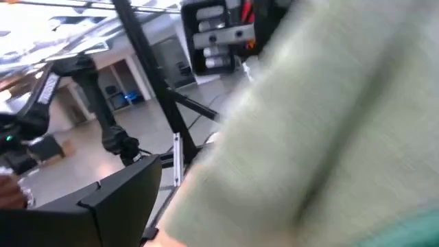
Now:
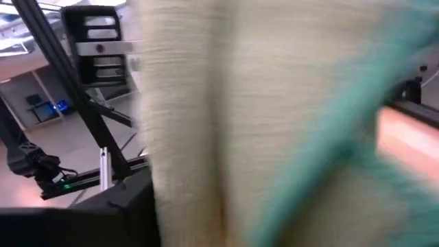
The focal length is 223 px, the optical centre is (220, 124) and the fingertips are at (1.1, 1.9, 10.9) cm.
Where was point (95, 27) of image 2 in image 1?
[206, 19]
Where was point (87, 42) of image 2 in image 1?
[201, 33]
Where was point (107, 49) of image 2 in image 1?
[219, 37]
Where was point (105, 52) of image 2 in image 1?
[217, 40]
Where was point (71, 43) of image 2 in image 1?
[188, 36]
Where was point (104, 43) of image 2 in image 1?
[216, 32]
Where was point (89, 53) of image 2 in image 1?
[203, 43]
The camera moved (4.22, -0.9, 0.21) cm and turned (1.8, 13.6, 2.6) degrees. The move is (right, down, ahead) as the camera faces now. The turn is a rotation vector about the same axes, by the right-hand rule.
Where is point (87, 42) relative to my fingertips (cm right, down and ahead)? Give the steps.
Same point in image 1: (201, 33)
Lens distortion: small
Corrected for the turn = (201, 33) rotated by (-1.8, -13.6, -2.6) degrees = (142, 39)
Parallax in x = 142 − 87 = 55 px
Pixels from centre = 142 − 220 = -78 px
Depth = (focal length × move right − pixels from centre × move ahead) ÷ parallax = (223 × 4.22 − (-78) × 0.21) ÷ 55 = (941.06 − (-16.38)) ÷ 55 = 957.44 ÷ 55 = 17.4 cm
Right of the camera ≈ -10.5 cm
Down from the camera ≈ -6.5 cm
From the fingertips = (right, down, depth) − fingertips = (-10.5, -6.5, 17.4) − (1.1, 1.9, 10.9) = (-11.6, -8.4, 6.5) cm
Would the fingertips close on that exact spot? no
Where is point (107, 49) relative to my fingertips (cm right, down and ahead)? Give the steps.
Same point in image 1: (219, 37)
Lens distortion: small
Corrected for the turn = (219, 37) rotated by (-1.8, -13.6, -2.6) degrees = (161, 44)
Parallax in x = 161 − 107 = 54 px
Pixels from centre = 161 − 220 = -59 px
Depth = (focal length × move right − pixels from centre × move ahead) ÷ parallax = (223 × 4.22 − (-59) × 0.21) ÷ 54 = (941.06 − (-12.39)) ÷ 54 = 953.45 ÷ 54 = 17.7 cm
Right of the camera = (x − centre x) × depth ÷ focal length = (107 − 220) × 17.7 ÷ 223 = -9.0 cm
Down from the camera = (y − centre y) × depth ÷ focal length = (49 − 124) × 17.7 ÷ 223 = -6.0 cm
From the fingertips = (right, down, depth) − fingertips = (-9.0, -6.0, 17.7) − (1.1, 1.9, 10.9) = (-10.1, -7.9, 6.8) cm
Would the fingertips close on that exact spot? no
